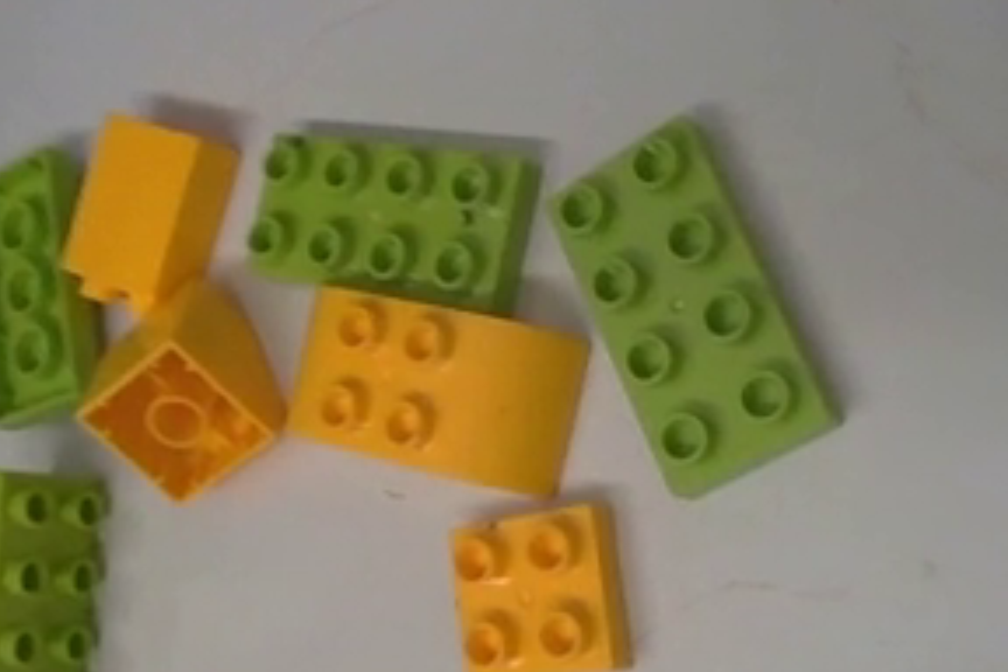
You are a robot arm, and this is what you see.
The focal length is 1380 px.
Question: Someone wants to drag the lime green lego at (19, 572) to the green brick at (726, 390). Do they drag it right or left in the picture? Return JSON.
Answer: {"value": "right"}

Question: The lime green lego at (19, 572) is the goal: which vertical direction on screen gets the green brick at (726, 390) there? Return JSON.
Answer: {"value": "down"}

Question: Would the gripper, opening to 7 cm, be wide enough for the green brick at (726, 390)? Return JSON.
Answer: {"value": true}

